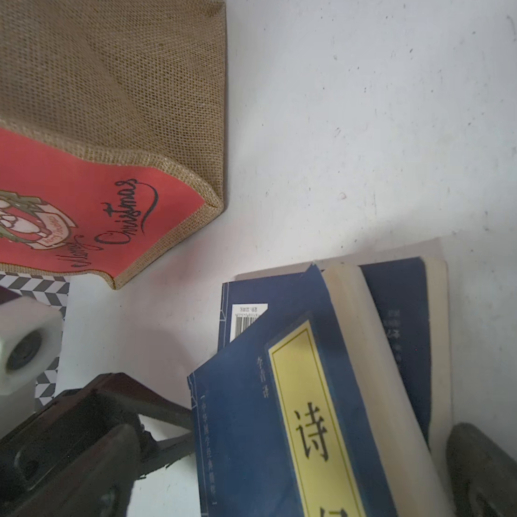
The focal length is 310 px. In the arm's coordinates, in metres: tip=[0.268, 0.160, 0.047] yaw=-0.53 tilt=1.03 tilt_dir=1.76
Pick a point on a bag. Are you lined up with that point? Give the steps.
Bag: at (16, 105)
Where the gripper would land if lowered vertically: (282, 435)
Error right in the picture ≈ -0.094 m
Error up in the picture ≈ 0.125 m
Picture right, in the arm's axes = (cos(yaw), sin(yaw)) = (cos(-0.53), sin(-0.53)) = (0.863, -0.506)
Picture up, in the arm's axes = (-sin(yaw), cos(yaw)) = (0.506, 0.863)
Move = error right * picture right + error up * picture up = -0.094 * (0.863, -0.506) + 0.125 * (0.506, 0.863) = (-0.018, 0.155) m
Target = tip + move = (0.268, 0.160) + (-0.018, 0.155) = (0.250, 0.315) m
Length of the move = sqrt((-0.018)^2 + 0.155^2) = 0.156 m
Lined up (within 0.02 m)? 0.156 >= 0.02, so no
